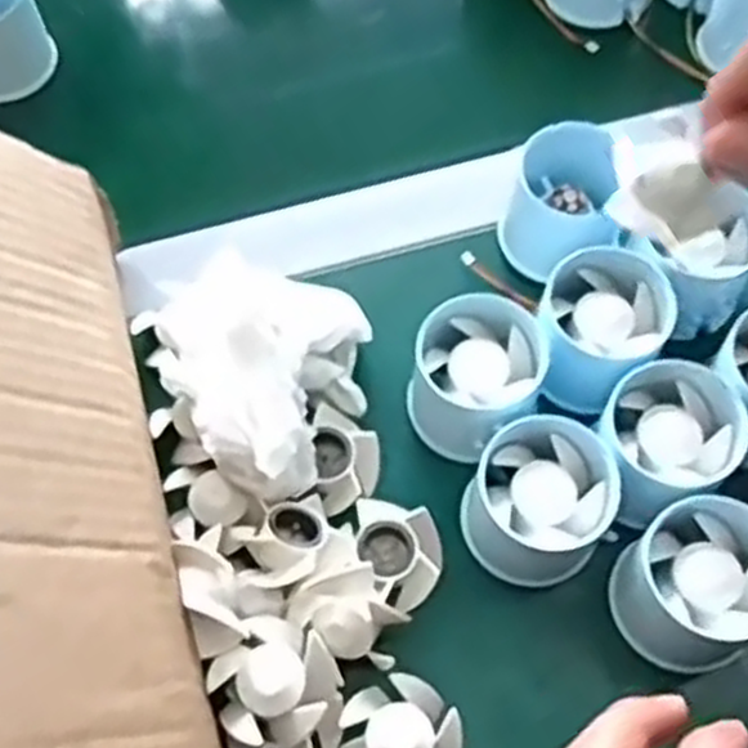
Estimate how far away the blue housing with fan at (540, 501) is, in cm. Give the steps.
Edge pixels: (540, 414), (540, 589)
True size ≈ 6.9 cm
Size in pixels = 589 − 414 = 175 px
Focal length ≈ 990 px
Depth = focal length × true size ÷ size in pixels = 990 × 6.9 ÷ 175 = 39.0 cm
